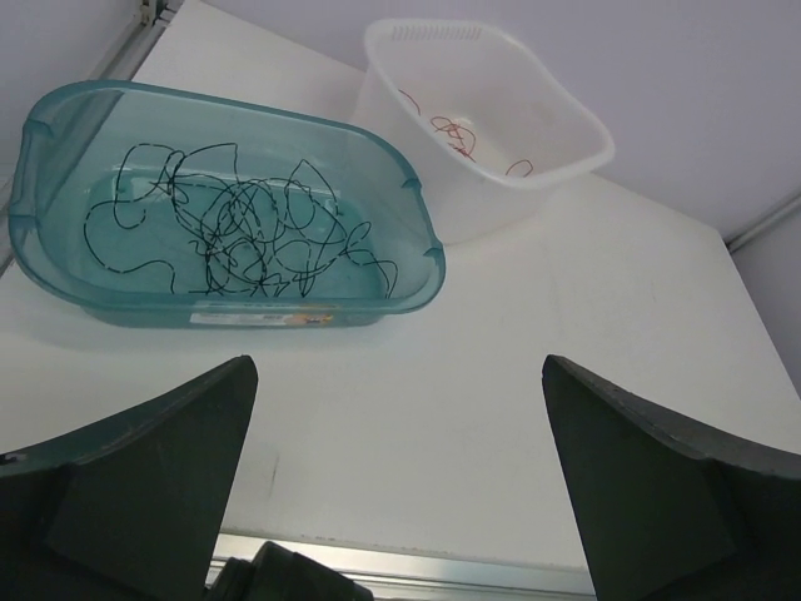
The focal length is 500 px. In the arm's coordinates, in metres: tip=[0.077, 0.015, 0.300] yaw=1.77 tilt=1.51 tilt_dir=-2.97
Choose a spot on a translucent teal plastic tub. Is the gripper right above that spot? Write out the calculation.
Translucent teal plastic tub: pixel (429, 248)
Where the gripper would land: (231, 541)
Offset right in the picture ≈ 0.142 m
Offset up in the picture ≈ 0.278 m
Picture right, in the arm's axes = (cos(yaw), sin(yaw)) = (cos(1.77), sin(1.77)) = (-0.198, 0.980)
Picture up, in the arm's axes = (-sin(yaw), cos(yaw)) = (-0.980, -0.198)
Move = offset right × picture right + offset up × picture up = 0.142 × (-0.198, 0.980) + 0.278 × (-0.980, -0.198) = (-0.301, 0.084) m
New position = tip + move = (0.077, 0.015) + (-0.301, 0.084) = (-0.224, 0.099) m
Length of the move = √((-0.301)² + 0.084²) = 0.313 m
Lined up (within 0.02 m)? 0.313 ≥ 0.02, so no
